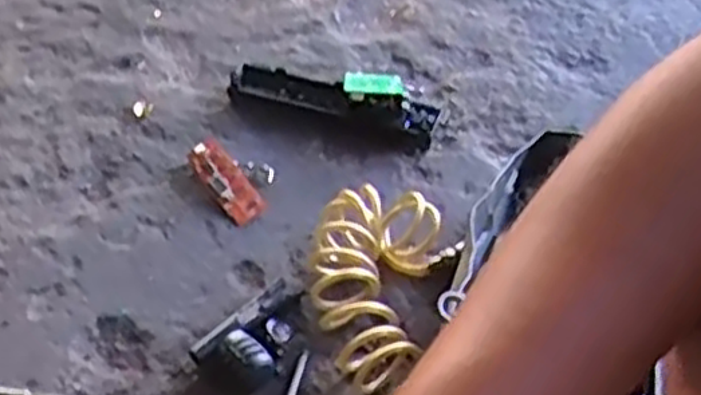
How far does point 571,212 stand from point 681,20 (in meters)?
1.074

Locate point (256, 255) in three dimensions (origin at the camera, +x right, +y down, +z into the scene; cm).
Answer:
(-10.0, 6.2, 98.0)

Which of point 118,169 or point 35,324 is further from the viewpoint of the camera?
point 118,169

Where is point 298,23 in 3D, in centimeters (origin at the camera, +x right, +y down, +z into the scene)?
(-7.1, -23.9, 125.7)

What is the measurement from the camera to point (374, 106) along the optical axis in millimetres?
1111

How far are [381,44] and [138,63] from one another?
0.322 m

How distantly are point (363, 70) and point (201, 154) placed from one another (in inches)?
10.07

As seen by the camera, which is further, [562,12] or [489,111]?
[562,12]

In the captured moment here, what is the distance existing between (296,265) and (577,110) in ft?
1.387

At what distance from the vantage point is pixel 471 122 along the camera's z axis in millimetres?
1138

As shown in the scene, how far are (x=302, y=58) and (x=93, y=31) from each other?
11.15 inches

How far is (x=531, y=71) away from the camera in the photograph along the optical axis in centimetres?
119.7

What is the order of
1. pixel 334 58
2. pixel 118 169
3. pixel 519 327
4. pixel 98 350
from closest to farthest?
pixel 519 327, pixel 98 350, pixel 118 169, pixel 334 58

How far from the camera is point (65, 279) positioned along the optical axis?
0.960 metres

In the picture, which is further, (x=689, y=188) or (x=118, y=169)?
(x=118, y=169)

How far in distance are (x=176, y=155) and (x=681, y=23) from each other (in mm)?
719

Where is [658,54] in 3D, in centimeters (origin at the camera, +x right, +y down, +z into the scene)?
(41.6, -19.3, 122.7)

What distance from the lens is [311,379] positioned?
88.3 centimetres

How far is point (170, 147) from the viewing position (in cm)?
109.0

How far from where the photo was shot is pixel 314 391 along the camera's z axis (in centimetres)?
87.6

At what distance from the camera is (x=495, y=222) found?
3.167 feet

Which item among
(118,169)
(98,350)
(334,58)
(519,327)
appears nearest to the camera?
(519,327)

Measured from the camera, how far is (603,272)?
1.016 feet
